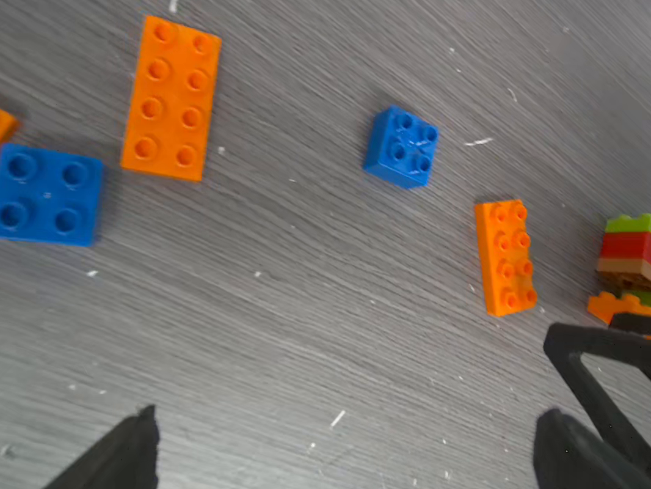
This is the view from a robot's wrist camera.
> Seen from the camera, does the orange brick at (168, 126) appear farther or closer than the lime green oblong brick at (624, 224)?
Closer
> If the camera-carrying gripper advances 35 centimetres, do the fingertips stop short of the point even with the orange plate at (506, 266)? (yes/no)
No
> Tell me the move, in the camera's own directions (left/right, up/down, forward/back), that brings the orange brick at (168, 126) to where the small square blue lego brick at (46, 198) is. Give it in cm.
3.3 centimetres left, 3.0 centimetres down and 2.9 centimetres back
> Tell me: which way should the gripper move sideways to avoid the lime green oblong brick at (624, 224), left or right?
Left
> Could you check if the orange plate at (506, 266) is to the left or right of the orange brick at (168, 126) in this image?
Right
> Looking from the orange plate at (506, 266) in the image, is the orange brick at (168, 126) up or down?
Up
